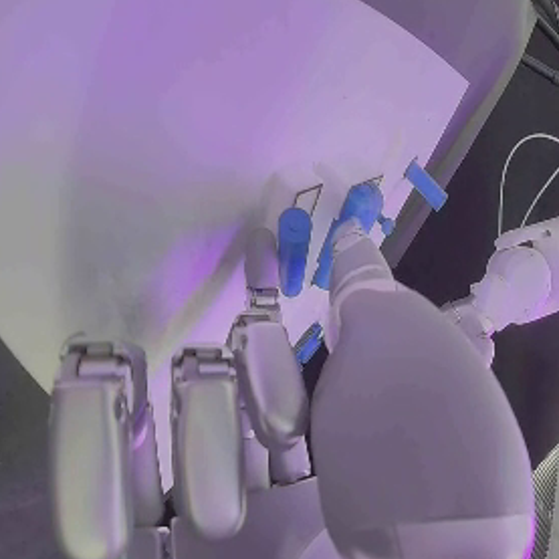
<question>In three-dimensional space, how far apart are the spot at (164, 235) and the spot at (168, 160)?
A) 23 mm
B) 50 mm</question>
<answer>A) 23 mm</answer>
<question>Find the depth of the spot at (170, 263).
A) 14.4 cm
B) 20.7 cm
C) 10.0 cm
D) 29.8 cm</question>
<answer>C) 10.0 cm</answer>
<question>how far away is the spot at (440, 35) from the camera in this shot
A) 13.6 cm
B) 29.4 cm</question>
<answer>A) 13.6 cm</answer>
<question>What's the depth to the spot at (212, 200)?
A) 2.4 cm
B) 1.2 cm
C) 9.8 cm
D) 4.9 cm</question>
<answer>C) 9.8 cm</answer>
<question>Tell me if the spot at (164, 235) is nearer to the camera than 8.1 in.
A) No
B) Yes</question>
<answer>B) Yes</answer>
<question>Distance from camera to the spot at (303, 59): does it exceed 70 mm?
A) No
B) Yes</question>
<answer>B) Yes</answer>
